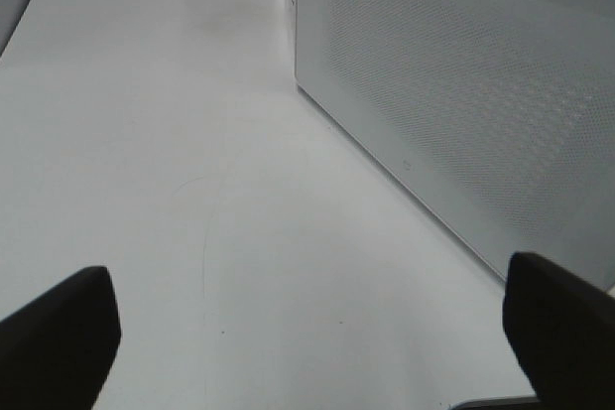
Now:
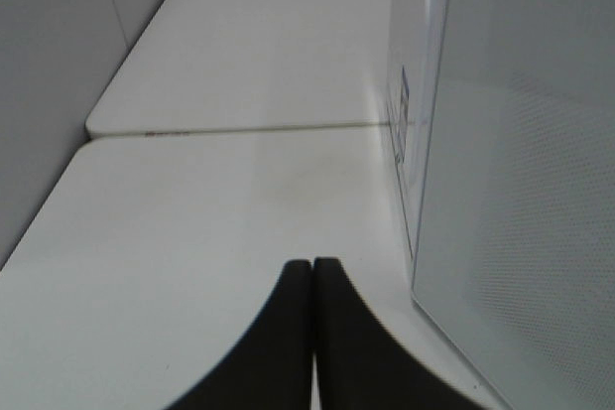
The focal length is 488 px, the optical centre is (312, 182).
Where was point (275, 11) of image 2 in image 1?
out of view
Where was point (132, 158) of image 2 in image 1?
[82, 1]
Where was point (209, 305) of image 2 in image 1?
[158, 94]
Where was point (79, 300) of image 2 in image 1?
[60, 92]
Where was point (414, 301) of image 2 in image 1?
[298, 86]
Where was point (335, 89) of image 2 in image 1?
out of view
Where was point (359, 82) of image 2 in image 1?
out of view
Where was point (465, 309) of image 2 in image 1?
[323, 76]
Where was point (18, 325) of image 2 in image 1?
[16, 106]
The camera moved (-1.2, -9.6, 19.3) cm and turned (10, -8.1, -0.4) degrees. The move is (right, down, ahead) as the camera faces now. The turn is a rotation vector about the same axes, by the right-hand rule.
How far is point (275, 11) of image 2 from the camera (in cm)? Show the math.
Same point in image 1: out of view, so can't triangulate
Depth: about 80.6 cm
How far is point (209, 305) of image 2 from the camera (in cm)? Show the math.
Same point in image 1: (158, 94)
Lens distortion: small
Without the rotation = (158, 94) rotated by (-10, 8.1, 0.4) degrees = (233, 181)
Shift in y = 181 - 305 = -124 px
Pixels from centre = 181 - 182 = -1 px
Depth = (focal length * move down - pixels from centre * move ahead) / shift = (488 * (-9.6) - (-1) * 19.3) / (-124) = (-4684.8 - (-19.3)) / (-124) = -4665.5 / (-124) = 37.6 cm
